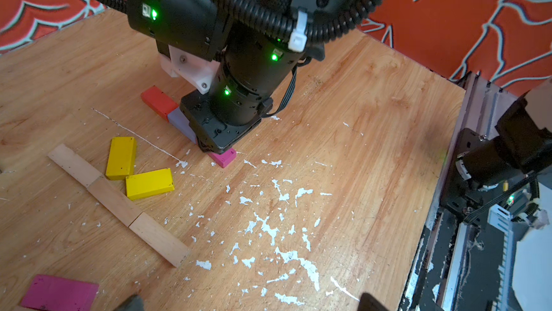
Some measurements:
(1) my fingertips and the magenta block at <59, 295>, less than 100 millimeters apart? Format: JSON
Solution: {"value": false}
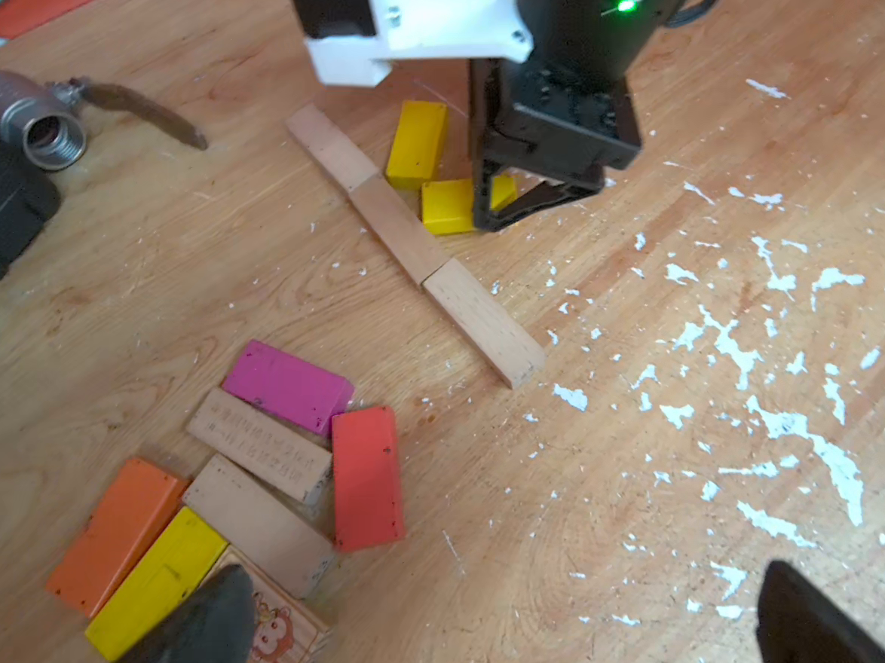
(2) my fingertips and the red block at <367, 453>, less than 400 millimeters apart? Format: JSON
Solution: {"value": true}
